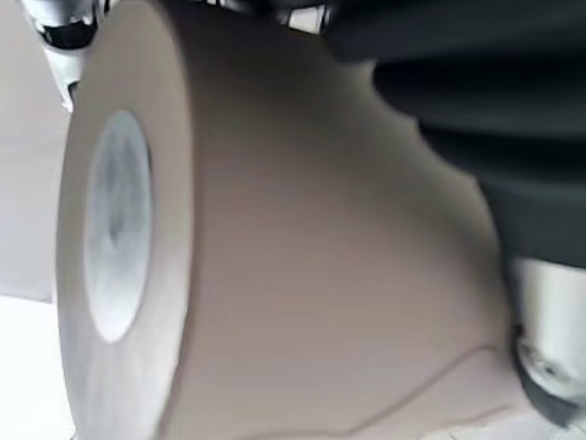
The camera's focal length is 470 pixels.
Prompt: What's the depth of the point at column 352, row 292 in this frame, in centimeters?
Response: 7.3 cm

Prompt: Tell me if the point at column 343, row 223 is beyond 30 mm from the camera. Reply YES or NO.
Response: YES

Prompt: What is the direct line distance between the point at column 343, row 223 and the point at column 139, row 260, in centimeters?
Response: 3.2 cm

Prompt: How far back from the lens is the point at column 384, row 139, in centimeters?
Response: 8.1 cm

